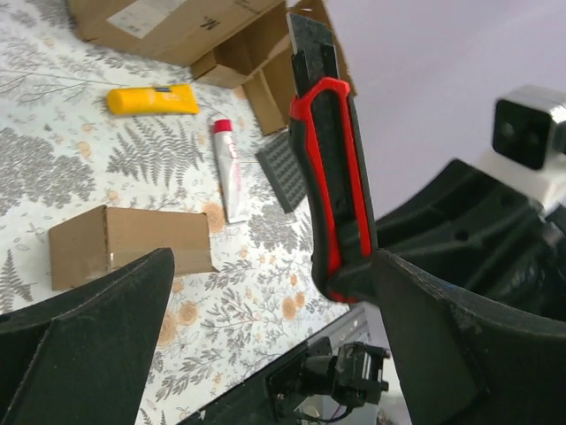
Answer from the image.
Question: Can you confirm the red cap @ (223, 126) lies to the right of the end effector?
Answer: nope

Question: would 70 cm of forward travel leave the gripper short of the yellow flat packet @ (152, 99)
Answer: nope

Question: From the fingertips, how far forward (along the gripper axis) is the red cap @ (223, 126)? Use a full sentence.
Answer: In the pointing direction, the distance still to close between the jaws and the red cap @ (223, 126) is 36.6 cm.

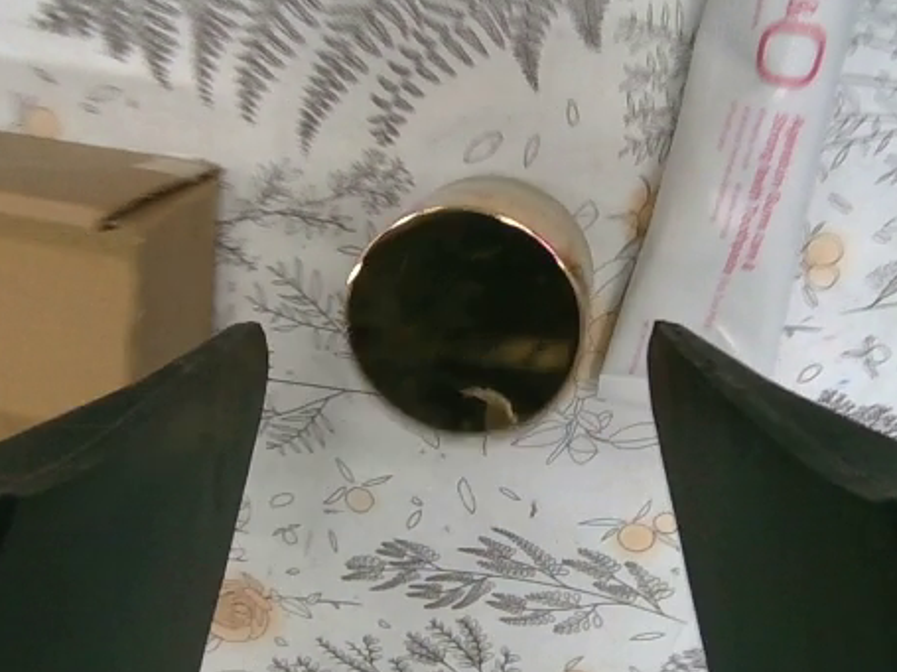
Question: Can you confirm the white tube @ (775, 75) lies to the right of the end effector?
Answer: yep

Question: would 4.3 cm of forward travel leave the gripper short of the white tube @ (775, 75)
Answer: yep

